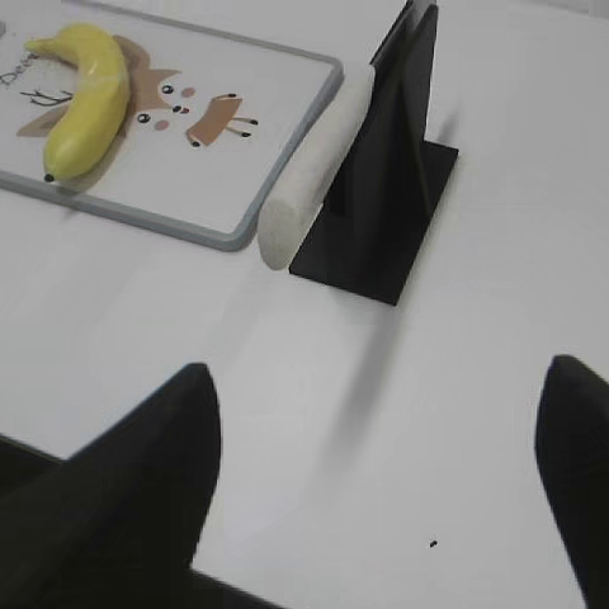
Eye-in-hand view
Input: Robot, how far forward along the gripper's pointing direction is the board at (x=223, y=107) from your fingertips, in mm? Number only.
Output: 420
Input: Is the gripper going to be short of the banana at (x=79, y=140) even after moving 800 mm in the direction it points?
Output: no
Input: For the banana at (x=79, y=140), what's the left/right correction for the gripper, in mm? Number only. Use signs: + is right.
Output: -204
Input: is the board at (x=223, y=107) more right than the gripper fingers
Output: no
